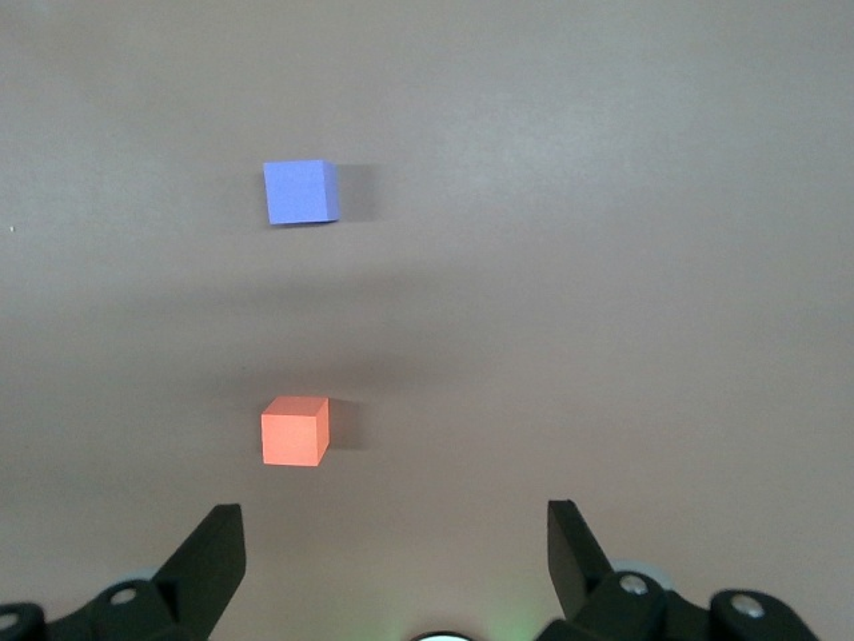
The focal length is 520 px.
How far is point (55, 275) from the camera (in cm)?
59.8
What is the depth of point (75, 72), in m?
0.548
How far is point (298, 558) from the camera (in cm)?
67.3
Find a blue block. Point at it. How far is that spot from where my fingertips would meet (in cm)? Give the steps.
Where the fingertips would meet: at (396, 510), depth ≈ 16.4 cm
Blue block: at (300, 186), depth ≈ 51.0 cm
Forward = object depth − fingertip depth = 51.0 − 16.4 = 34.6 cm
Right of the fingertips ≈ -11.7 cm
Down from the fingertips ≈ -19.5 cm
Distance = √(forward² + right² + down²) = √(34.6² + (-11.7)² + (-19.5)²) = 41.4 cm
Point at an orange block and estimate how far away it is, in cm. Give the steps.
Location: (295, 421)
Edges: (295, 397), (295, 465)
Span in the image = 465 − 397 = 68 px
True span ≈ 7.8 cm
Depth = focal length × true span / span in the image = 520 × 7.8 / 68 = 59.6 cm
